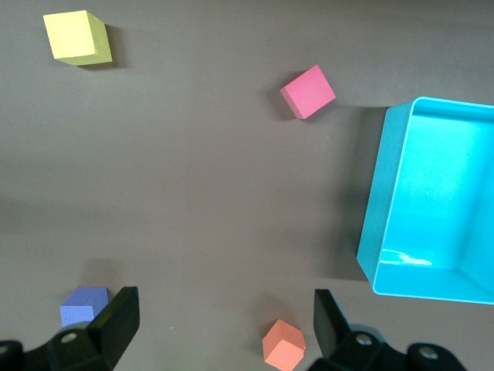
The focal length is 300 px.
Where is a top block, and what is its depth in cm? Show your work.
Location: (78, 36)
Edge pixels: (50, 42), (105, 34)
Size in the image = √((105 - 50)² + (42 - 34)²) = 56 px
Physical size ≈ 8.0 cm
Distance = focal length · physical size / size in the image = 300 · 8.0 / 56 = 42.9 cm
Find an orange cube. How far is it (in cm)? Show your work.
Location: (283, 344)
Edge pixels: (265, 336), (303, 357)
Size in the image = √((303 - 265)² + (357 - 336)²) = 43 px
Physical size ≈ 8.7 cm
Distance = focal length · physical size / size in the image = 300 · 8.7 / 43 = 60.7 cm
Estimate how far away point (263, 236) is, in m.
0.58
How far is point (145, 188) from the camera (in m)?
0.55
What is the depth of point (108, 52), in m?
0.49
